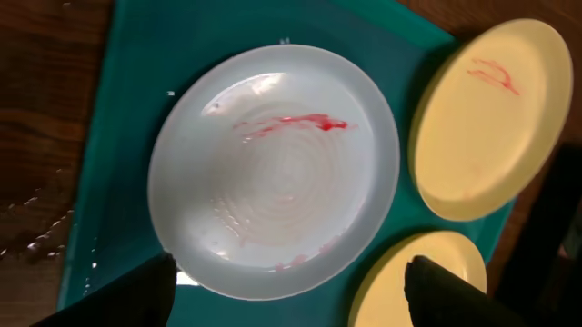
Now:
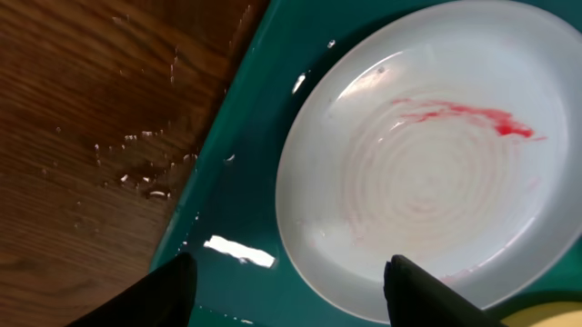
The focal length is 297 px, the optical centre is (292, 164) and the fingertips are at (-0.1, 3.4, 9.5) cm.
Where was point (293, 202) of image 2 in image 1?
[177, 225]
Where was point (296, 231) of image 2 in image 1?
[188, 248]
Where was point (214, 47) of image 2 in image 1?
[64, 117]
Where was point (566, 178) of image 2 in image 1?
[379, 149]
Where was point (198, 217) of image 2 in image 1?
[96, 263]
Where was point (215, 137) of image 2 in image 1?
[86, 191]
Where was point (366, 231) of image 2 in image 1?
[249, 230]
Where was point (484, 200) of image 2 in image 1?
[330, 180]
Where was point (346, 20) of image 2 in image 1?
[176, 71]
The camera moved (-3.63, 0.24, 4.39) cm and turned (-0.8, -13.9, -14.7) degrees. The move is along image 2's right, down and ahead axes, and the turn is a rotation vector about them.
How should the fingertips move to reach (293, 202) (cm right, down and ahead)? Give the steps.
In image 1: (177, 225)
Lens distortion: small
With the camera's turn undone = (177, 225) rotated by (0.8, 13.9, 14.7) degrees = (243, 197)
Disparity in x = 243 - 293 = -50 px
Pixels from centre = 243 - 292 = -49 px
Depth = (focal length * move right - pixels from centre * move ahead) / disparity = (297 * (-3.63) - (-49) * 4.39) / (-50) = (-1078.11 - (-215.11)) / (-50) = -863 / (-50) = 17.3 cm
Right of the camera = (x - centre x) * depth / focal length = (293 - 292) * 17.3 / 297 = 0.1 cm
Down from the camera = (y - centre y) * depth / focal length = (202 - 164) * 17.3 / 297 = 2.2 cm
From the fingertips = (right, down, depth) - fingertips = (0.1, 2.2, 17.3) - (-0.1, 3.4, 9.5) = (0.2, -1.2, 7.8) cm
Between the fingers? no
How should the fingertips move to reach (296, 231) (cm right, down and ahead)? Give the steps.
In image 1: (188, 248)
Lens distortion: small
With the camera's turn undone = (188, 248) rotated by (0.8, 13.9, 14.7) degrees = (247, 220)
Disparity in x = 247 - 296 = -49 px
Pixels from centre = 247 - 292 = -45 px
Depth = (focal length * move right - pixels from centre * move ahead) / disparity = (297 * (-3.63) - (-45) * 4.39) / (-49) = (-1078.11 - (-197.55)) / (-49) = -880.56 / (-49) = 18.0 cm
Right of the camera = (x - centre x) * depth / focal length = (296 - 292) * 18.0 / 297 = 0.2 cm
Down from the camera = (y - centre y) * depth / focal length = (231 - 164) * 18.0 / 297 = 4.1 cm
From the fingertips = (right, down, depth) - fingertips = (0.2, 4.1, 18.0) - (-0.1, 3.4, 9.5) = (0.3, 0.7, 8.5) cm
Between the fingers? no
